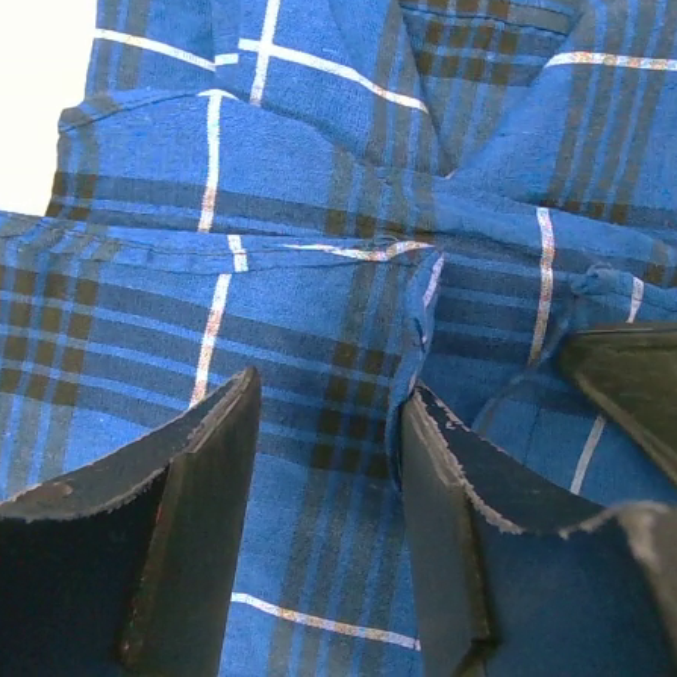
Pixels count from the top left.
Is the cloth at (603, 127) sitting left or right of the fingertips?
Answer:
right
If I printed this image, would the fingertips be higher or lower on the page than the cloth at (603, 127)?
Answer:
lower
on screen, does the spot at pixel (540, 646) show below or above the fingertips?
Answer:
below
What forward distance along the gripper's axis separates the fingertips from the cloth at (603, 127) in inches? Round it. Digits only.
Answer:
3
